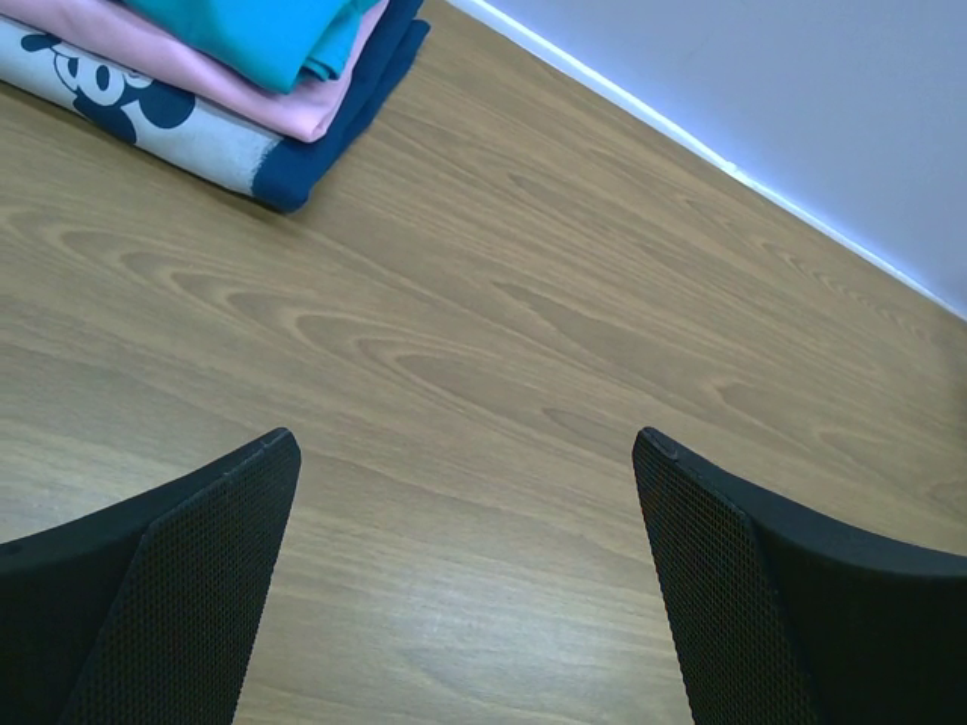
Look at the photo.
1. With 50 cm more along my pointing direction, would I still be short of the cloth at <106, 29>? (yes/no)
No.
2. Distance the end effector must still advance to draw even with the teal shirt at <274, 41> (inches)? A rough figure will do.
8 in.
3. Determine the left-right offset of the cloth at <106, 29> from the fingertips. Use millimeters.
Left: 171 mm.
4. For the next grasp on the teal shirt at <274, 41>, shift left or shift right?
Left.
